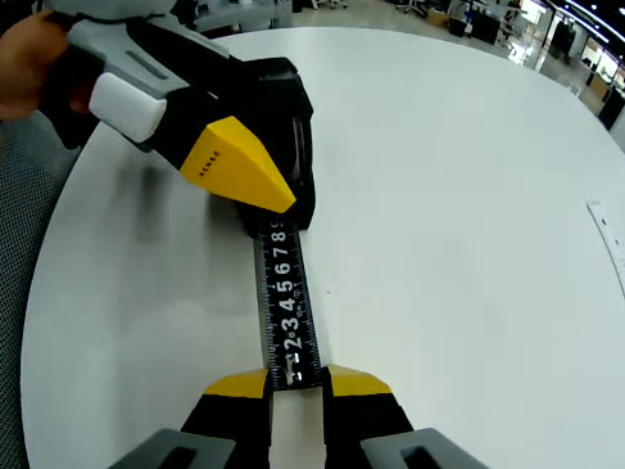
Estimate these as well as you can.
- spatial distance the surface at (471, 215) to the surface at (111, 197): 11.1 in.
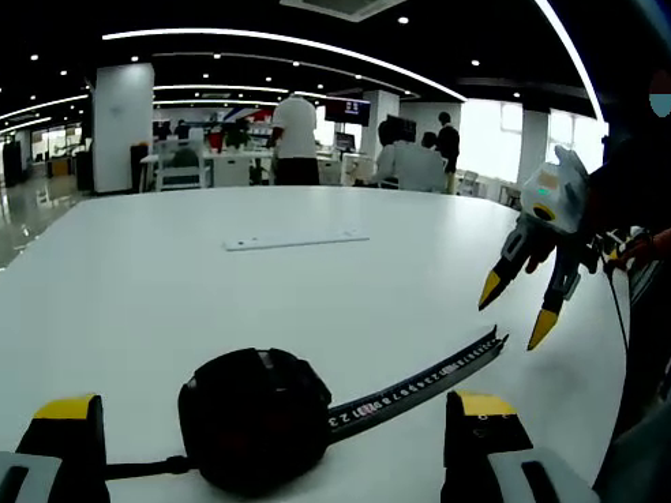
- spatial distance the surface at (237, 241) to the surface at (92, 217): 17.5 in.
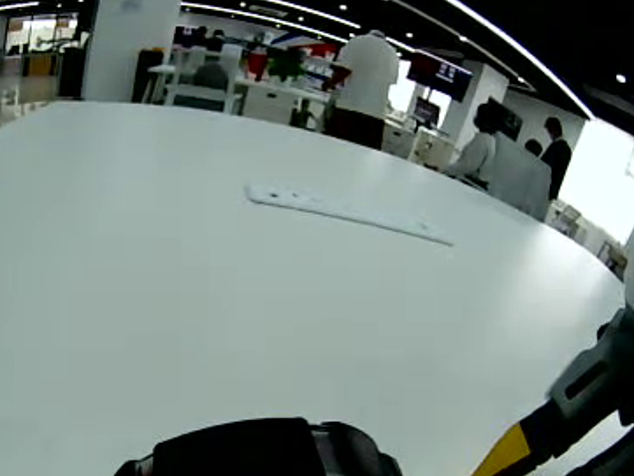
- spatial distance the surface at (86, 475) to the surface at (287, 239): 10.5 in.
